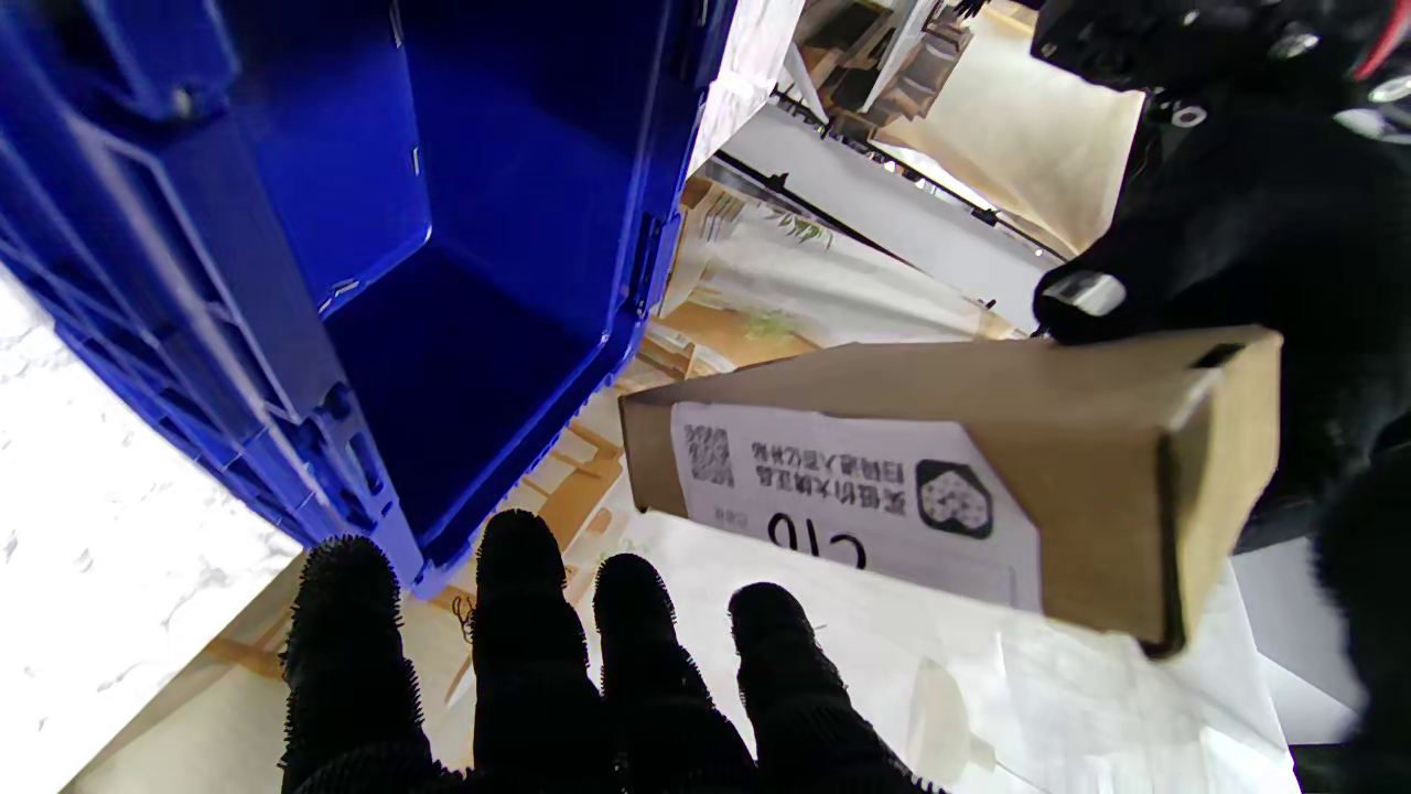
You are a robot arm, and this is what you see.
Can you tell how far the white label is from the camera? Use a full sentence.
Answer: The scene depth at the white label is 11.4cm.
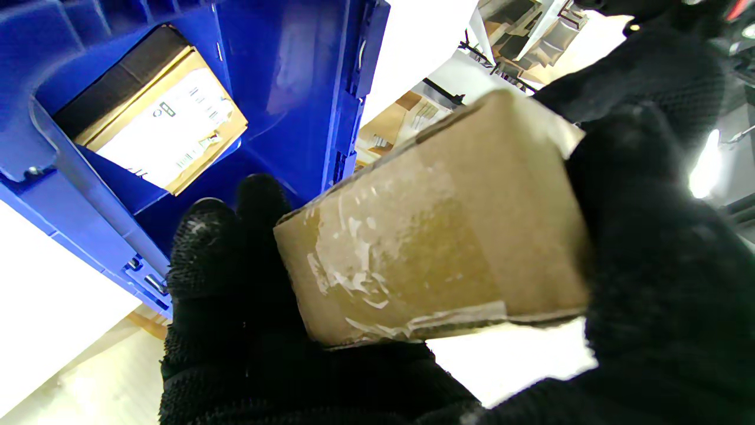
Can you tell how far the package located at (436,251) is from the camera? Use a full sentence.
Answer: The scene depth at the package located at (436,251) is 7.2cm.
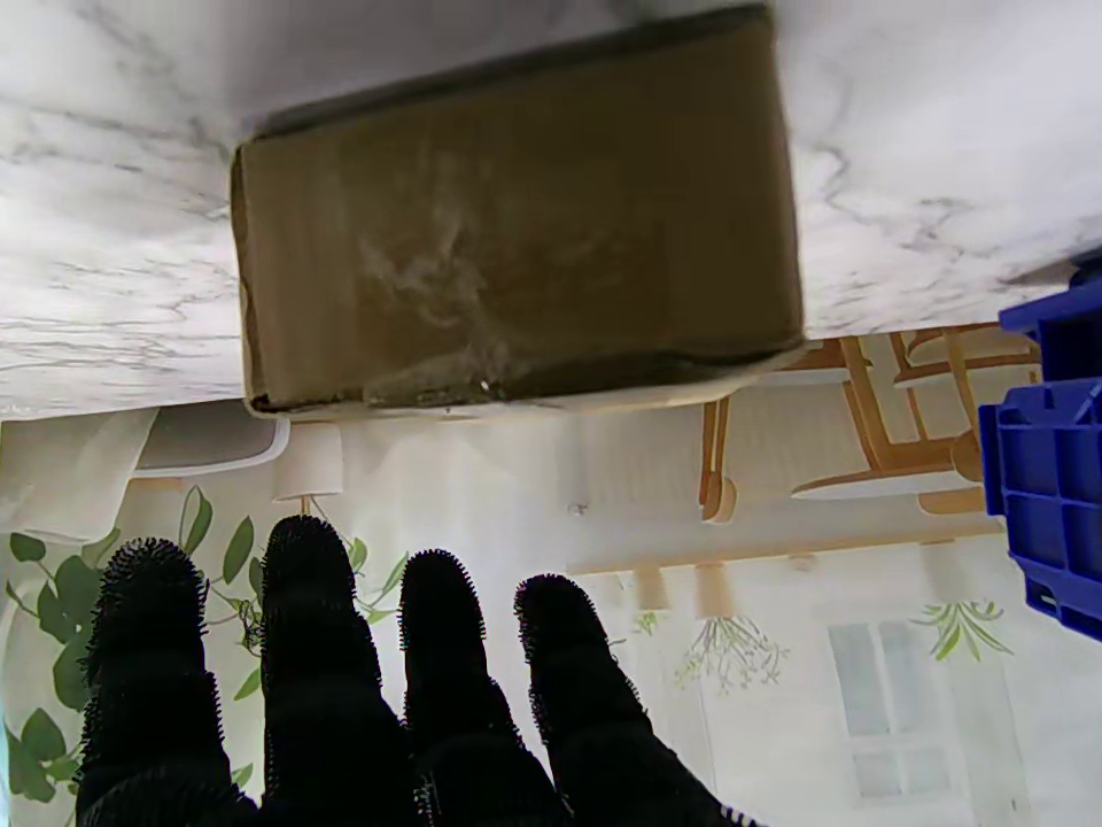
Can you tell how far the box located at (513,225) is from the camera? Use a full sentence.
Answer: The scene depth at the box located at (513,225) is 8.7cm.
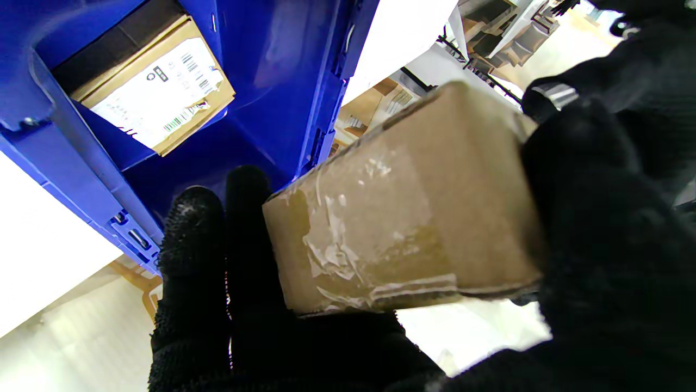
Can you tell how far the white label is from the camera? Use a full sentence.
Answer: The scene depth at the white label is 25.9cm.
